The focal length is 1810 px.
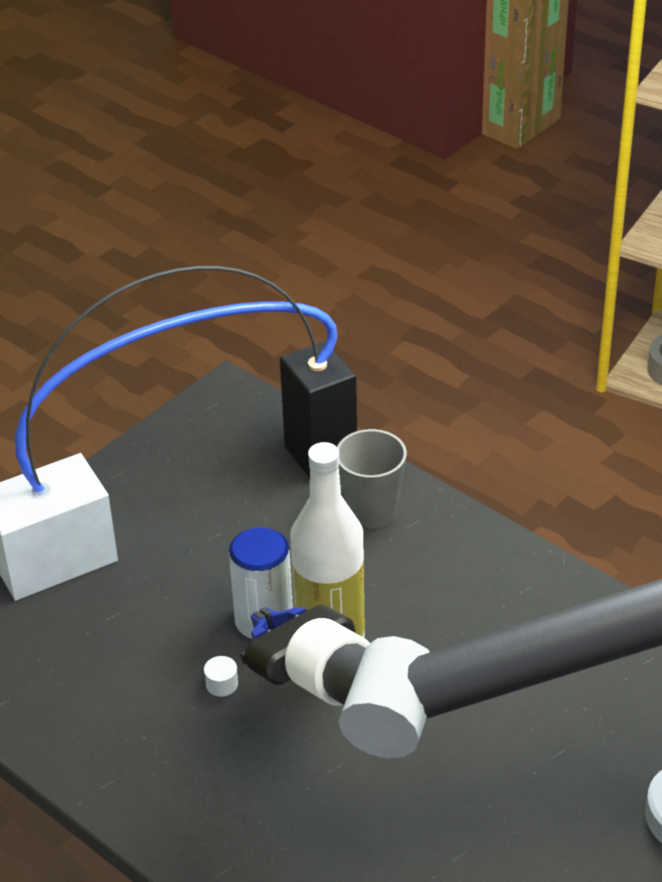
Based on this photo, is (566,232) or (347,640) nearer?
(347,640)

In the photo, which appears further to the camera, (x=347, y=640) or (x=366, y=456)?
(x=366, y=456)

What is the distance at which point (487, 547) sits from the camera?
7.003ft

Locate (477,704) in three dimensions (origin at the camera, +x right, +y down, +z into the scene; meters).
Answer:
(0.159, 0.286, 1.958)

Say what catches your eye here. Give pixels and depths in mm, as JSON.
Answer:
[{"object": "bottle", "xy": [327, 544], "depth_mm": 1862}, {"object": "cap", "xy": [221, 676], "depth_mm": 1962}]

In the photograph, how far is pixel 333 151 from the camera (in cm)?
406.4

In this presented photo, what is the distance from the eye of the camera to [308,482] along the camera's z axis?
2.224 meters

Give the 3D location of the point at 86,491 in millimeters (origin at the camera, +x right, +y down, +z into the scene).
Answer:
(-279, 58, 2061)

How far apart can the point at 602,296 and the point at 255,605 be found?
1.834 m

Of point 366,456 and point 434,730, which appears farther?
point 366,456

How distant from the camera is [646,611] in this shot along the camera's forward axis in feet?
5.260

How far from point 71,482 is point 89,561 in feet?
0.328

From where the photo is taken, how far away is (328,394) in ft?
7.022

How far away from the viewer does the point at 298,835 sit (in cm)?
183.7

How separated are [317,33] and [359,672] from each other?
2.691 metres

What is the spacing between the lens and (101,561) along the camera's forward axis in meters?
2.117

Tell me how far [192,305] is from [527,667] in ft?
7.044

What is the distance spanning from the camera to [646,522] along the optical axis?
3.167 m
